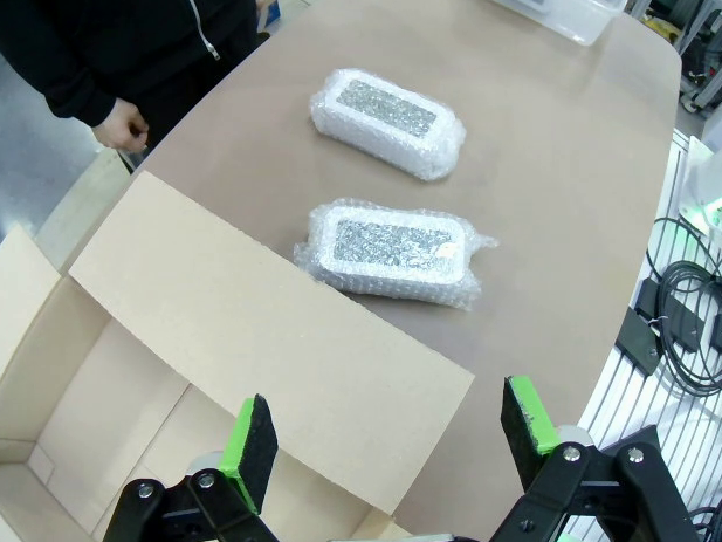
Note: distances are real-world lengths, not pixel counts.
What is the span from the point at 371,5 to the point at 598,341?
67.5 cm

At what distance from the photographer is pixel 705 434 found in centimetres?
52.0

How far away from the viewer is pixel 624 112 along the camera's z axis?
0.662 meters

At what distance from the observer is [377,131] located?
46.9 centimetres

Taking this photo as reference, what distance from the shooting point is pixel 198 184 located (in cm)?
49.0

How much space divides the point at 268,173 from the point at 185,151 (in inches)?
4.67

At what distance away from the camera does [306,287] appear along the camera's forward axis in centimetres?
34.3

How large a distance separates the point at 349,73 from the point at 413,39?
255 mm

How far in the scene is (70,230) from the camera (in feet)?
3.859

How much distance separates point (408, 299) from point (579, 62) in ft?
2.021

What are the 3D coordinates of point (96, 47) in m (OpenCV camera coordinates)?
(-0.372, -0.320, 0.459)

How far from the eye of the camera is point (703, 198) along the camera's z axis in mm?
588

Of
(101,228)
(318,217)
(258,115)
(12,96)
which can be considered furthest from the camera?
(12,96)

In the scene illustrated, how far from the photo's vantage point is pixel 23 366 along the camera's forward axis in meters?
0.346

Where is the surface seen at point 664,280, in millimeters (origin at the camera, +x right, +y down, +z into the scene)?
(494, 12, 569)

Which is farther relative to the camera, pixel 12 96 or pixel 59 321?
pixel 12 96

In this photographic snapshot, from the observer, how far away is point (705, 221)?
23.43 inches

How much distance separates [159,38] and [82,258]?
37.1cm

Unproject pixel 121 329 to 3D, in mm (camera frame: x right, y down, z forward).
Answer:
(-282, 68, 442)

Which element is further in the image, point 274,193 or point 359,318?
point 274,193

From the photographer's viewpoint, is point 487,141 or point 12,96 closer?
point 487,141

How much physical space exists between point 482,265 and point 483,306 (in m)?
0.052

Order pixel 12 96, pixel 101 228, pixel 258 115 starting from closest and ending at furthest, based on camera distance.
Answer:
pixel 101 228 → pixel 258 115 → pixel 12 96
